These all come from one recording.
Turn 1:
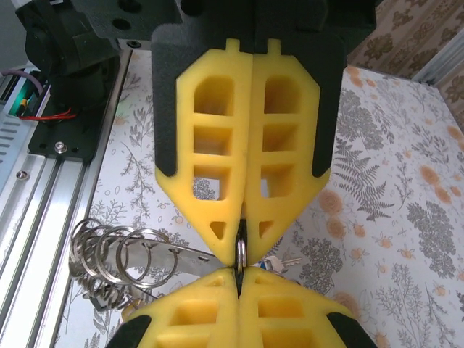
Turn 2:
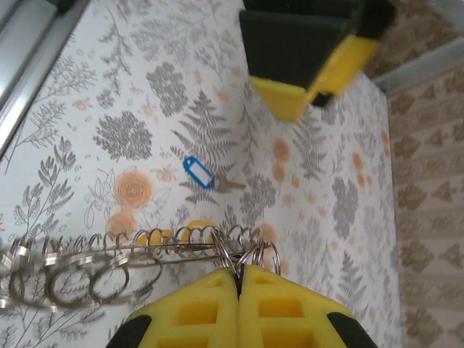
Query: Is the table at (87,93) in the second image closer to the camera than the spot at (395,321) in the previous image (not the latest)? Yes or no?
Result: yes
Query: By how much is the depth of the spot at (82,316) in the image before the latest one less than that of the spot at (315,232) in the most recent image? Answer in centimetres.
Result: 20.1 cm
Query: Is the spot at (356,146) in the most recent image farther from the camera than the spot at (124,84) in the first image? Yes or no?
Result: yes
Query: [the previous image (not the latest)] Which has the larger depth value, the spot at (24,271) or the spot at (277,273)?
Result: the spot at (277,273)
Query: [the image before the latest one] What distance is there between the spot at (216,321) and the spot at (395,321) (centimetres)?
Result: 38.9 cm
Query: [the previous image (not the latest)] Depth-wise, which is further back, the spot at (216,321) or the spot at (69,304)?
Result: the spot at (69,304)
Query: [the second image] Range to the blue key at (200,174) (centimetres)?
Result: 35.8 cm
